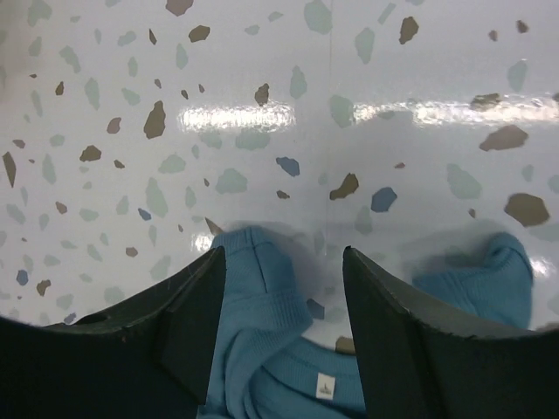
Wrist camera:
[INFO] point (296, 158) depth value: 7.8 in
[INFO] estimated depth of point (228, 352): 8.9 in
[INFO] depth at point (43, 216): 10.3 in
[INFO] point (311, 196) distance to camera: 7.9 in
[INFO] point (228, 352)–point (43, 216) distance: 7.0 in
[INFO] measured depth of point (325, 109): 7.4 in
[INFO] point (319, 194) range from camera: 7.9 in
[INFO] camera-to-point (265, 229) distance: 8.4 in
